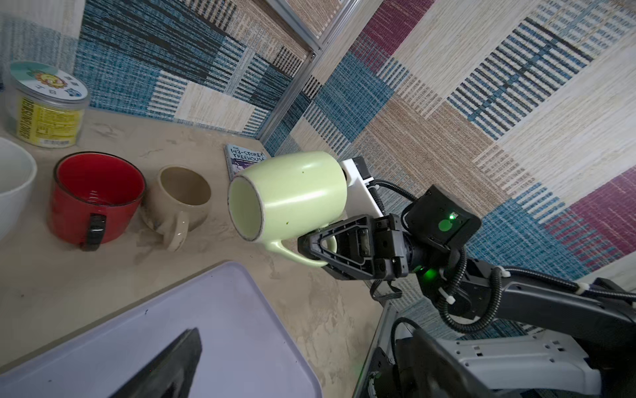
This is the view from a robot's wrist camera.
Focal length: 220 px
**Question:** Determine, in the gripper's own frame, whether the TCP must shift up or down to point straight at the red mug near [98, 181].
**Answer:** Down.

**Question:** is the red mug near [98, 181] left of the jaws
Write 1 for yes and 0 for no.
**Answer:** 1

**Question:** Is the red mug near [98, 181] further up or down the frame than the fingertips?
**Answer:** Up.

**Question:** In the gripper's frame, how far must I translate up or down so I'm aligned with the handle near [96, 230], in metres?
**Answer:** 0.06 m down.

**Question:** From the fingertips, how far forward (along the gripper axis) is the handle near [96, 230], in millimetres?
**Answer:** Approx. 148 mm.

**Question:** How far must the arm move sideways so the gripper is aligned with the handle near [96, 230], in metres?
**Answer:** 0.23 m left.

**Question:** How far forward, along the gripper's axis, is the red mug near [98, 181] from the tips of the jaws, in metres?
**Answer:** Approx. 0.23 m.

